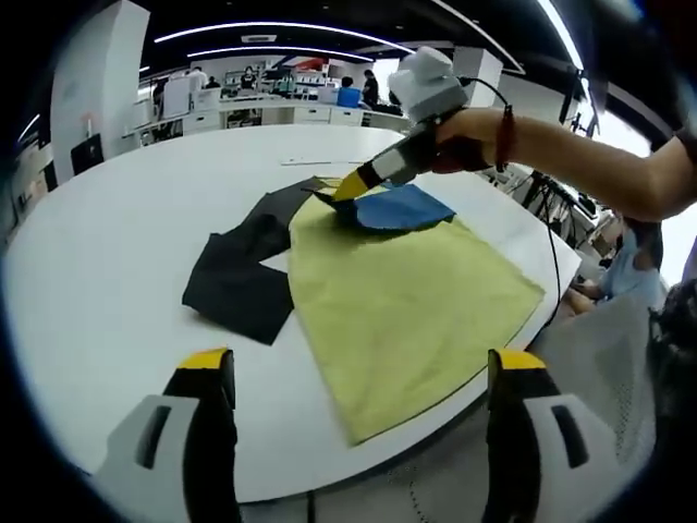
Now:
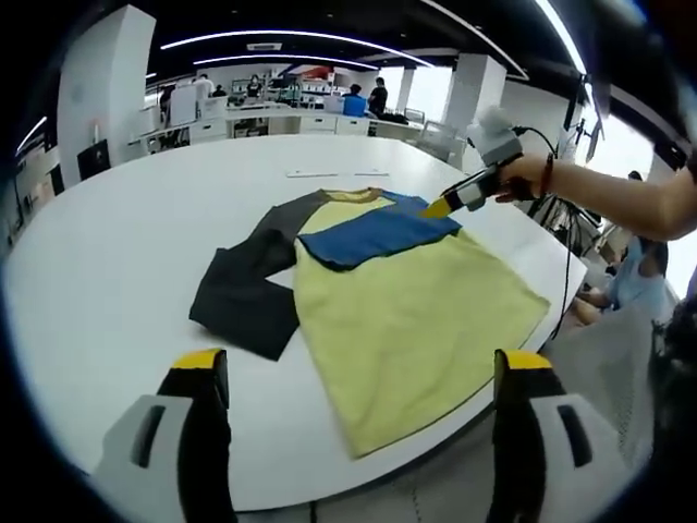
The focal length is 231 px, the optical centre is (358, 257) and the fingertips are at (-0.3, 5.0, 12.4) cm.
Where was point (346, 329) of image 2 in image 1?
[341, 314]
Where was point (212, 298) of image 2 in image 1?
[206, 282]
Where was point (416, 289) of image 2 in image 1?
[410, 273]
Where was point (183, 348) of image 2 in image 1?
[184, 344]
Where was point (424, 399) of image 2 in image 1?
[421, 383]
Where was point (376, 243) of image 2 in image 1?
[370, 228]
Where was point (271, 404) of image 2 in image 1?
[267, 390]
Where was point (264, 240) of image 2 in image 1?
[257, 225]
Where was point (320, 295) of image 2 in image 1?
[314, 279]
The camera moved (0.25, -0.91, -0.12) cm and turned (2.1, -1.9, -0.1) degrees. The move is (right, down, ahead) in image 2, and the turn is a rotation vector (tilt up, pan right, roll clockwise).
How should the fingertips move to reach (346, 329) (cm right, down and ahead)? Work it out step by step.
Match in image 1: (341, 314)
Lens distortion: small
With the camera's turn undone = (341, 314) rotated by (-2.1, 1.9, 0.1) degrees = (348, 323)
Shift in y = 323 - 329 = -6 px, too small to triangulate
Estimated depth: about 22.7 cm
Right of the camera: about -1.2 cm
Down from the camera: about 7.4 cm
From the fingertips = (right, down, depth) - fingertips = (-1.2, 7.4, 22.7) - (-0.3, 5.0, 12.4) = (-0.9, 2.4, 10.3) cm
Between the fingers? no
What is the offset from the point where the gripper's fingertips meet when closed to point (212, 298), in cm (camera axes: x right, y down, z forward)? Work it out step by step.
Match in image 1: (206, 282)
Lens distortion: too large to triangulate
Estimated depth: about 21.6 cm
Right of the camera: about -16.2 cm
Down from the camera: about 4.5 cm
From the fingertips = (right, down, depth) - fingertips = (-16.2, 4.5, 21.6) - (-0.3, 5.0, 12.4) = (-15.9, -0.5, 9.2) cm
Between the fingers? no
